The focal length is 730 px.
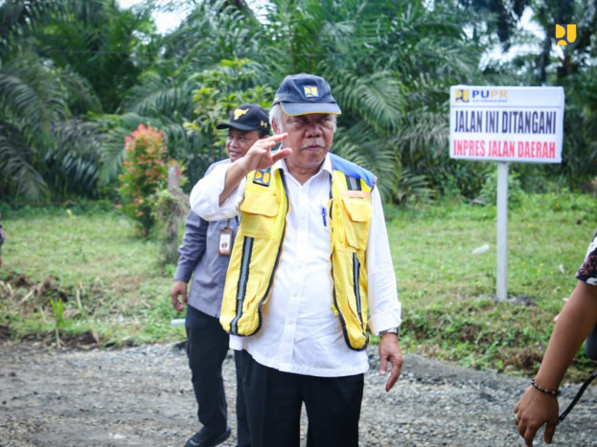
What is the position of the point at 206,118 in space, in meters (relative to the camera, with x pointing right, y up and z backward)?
(-1.12, 1.28, -8.90)

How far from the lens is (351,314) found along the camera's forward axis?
265 cm

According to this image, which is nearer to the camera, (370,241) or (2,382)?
(370,241)

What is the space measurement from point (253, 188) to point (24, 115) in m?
11.3

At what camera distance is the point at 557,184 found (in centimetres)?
1590

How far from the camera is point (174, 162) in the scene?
10.5 metres

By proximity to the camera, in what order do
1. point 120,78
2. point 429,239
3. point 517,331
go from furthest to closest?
1. point 120,78
2. point 429,239
3. point 517,331

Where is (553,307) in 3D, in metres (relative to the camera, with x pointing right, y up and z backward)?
(2.24, -0.74, -6.47)

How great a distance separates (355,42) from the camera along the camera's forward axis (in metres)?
11.7

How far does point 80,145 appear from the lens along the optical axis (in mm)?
14119

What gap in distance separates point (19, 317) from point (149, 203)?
3.29 m

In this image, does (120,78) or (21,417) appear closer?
(21,417)

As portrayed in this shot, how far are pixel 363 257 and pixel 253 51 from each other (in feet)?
32.1

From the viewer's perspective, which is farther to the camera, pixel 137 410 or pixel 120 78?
pixel 120 78

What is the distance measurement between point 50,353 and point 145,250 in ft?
11.9

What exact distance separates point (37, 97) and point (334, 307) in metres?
11.5

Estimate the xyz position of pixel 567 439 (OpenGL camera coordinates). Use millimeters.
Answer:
(1565, -1259, -4275)

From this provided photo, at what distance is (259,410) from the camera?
2714 mm

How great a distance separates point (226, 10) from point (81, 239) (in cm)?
477

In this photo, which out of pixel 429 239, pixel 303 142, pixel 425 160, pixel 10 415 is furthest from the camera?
pixel 425 160

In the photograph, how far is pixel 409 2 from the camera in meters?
13.1

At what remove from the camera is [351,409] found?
270cm

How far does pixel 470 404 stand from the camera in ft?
16.3
